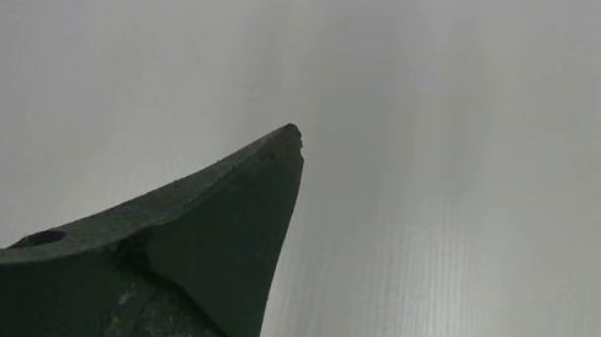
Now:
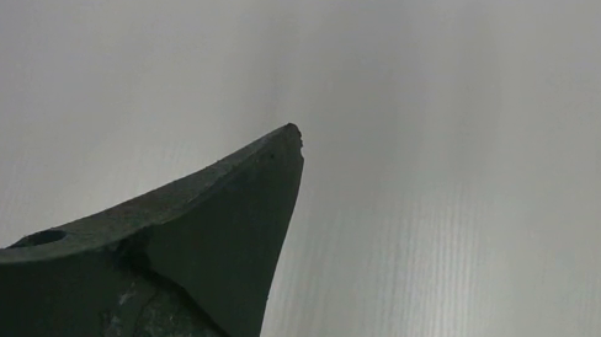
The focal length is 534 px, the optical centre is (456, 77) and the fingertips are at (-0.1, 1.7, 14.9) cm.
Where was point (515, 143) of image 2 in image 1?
[507, 148]
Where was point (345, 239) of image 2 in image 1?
[340, 243]
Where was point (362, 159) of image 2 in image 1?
[357, 163]
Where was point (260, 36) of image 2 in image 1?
[254, 43]
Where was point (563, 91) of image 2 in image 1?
[554, 97]
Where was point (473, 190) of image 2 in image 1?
[465, 194]
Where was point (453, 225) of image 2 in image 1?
[445, 230]
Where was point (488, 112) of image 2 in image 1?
[480, 119]
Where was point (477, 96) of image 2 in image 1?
[469, 103]
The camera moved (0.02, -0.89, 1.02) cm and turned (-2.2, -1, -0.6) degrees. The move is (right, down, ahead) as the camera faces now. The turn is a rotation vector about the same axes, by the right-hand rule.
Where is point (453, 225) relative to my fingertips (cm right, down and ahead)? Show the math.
In image 1: (445, 230)
Lens distortion: small
Corrected for the turn = (445, 230) rotated by (2.2, 1, 0.6) degrees = (453, 208)
Shift in y = 208 - 225 = -17 px
Pixels from centre = 208 - 77 = 131 px
Depth = (focal length * move down - pixels from centre * move ahead) / shift = (534 * (-0.89) - 131 * 1.02) / (-17) = (-475.26 - 133.62) / (-17) = -608.88 / (-17) = 35.8 cm
Right of the camera = (x - centre x) * depth / focal length = (453 - 456) * 35.8 / 534 = -0.2 cm
Down from the camera = (y - centre y) * depth / focal length = (225 - 77) * 35.8 / 534 = 9.9 cm
From the fingertips = (right, down, depth) - fingertips = (-0.2, 9.9, 35.8) - (-0.1, 1.7, 14.9) = (-0.1, 8.2, 20.9) cm
Is that point where the fingertips would close? no
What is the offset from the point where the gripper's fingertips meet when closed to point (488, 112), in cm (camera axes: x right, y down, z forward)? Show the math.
In image 1: (480, 119)
Lens distortion: small
Corrected for the turn = (480, 119) rotated by (2.2, 1, 0.6) degrees = (489, 99)
Shift in y = 99 - 112 = -13 px
Pixels from centre = 99 - 77 = 22 px
Depth = (focal length * move down - pixels from centre * move ahead) / shift = (534 * (-0.89) - 22 * 1.02) / (-13) = (-475.26 - 22.44) / (-13) = -497.7 / (-13) = 38.3 cm
Right of the camera = (x - centre x) * depth / focal length = (488 - 456) * 38.3 / 534 = 2.3 cm
Down from the camera = (y - centre y) * depth / focal length = (112 - 77) * 38.3 / 534 = 2.5 cm
From the fingertips = (right, down, depth) - fingertips = (2.3, 2.5, 38.3) - (-0.1, 1.7, 14.9) = (2.4, 0.8, 23.4) cm
Is that point where the fingertips would close? no
